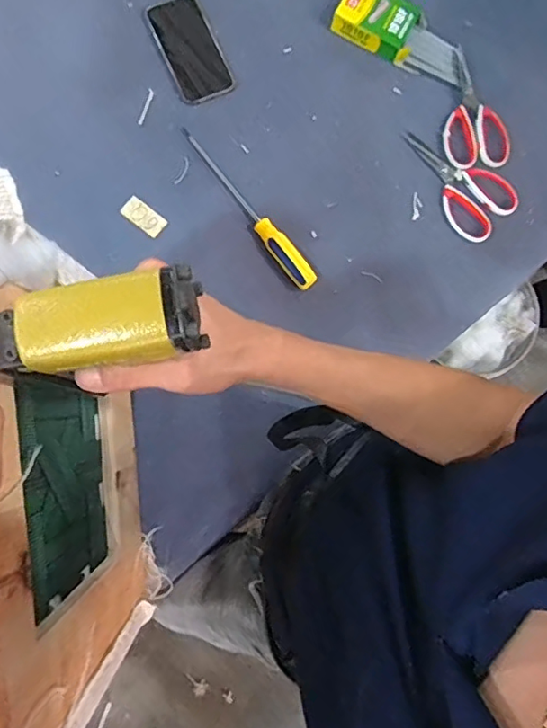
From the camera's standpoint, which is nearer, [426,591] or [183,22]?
[426,591]

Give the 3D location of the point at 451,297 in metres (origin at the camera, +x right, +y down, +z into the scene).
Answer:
(0.268, -0.101, 0.820)

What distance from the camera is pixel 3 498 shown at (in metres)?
0.35

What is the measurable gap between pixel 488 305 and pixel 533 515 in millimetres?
596

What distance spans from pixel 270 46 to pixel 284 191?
246mm

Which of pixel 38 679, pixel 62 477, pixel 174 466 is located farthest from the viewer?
pixel 174 466

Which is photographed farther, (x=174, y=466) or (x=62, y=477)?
(x=174, y=466)

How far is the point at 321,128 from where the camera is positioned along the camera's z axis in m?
0.84

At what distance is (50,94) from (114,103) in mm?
101

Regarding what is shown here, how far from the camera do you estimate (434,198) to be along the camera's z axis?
2.723 ft

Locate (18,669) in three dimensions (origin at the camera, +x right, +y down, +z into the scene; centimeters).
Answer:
(-16.9, 20.3, 36.1)

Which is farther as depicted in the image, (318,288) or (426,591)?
(318,288)

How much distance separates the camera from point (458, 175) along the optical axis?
832 mm

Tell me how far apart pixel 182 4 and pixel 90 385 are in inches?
29.93

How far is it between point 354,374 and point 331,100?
618 millimetres

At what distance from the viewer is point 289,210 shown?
0.81m

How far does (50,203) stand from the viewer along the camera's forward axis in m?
0.77

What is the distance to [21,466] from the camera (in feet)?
1.27

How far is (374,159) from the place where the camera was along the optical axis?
0.83m

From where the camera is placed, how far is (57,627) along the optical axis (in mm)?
429

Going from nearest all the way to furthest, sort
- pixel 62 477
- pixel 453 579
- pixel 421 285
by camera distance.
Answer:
pixel 453 579, pixel 62 477, pixel 421 285

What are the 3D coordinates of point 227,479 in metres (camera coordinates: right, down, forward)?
(-0.063, 0.158, 0.745)

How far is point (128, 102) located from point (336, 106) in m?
0.32
